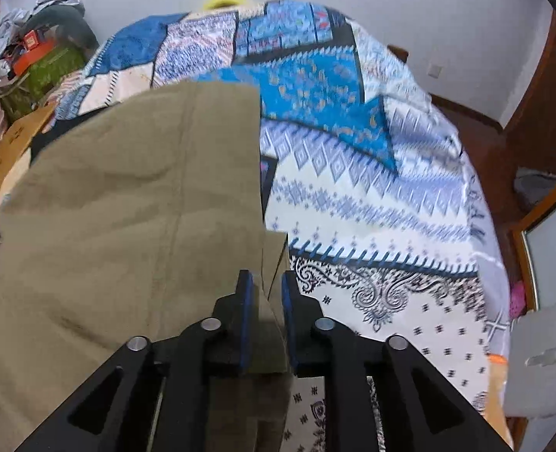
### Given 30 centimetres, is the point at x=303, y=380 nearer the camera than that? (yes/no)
Yes

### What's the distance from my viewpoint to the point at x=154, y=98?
17.1 centimetres

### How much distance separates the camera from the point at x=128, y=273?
11.8 centimetres

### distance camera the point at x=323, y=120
21.5 centimetres

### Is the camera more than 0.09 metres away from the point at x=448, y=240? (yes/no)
Yes

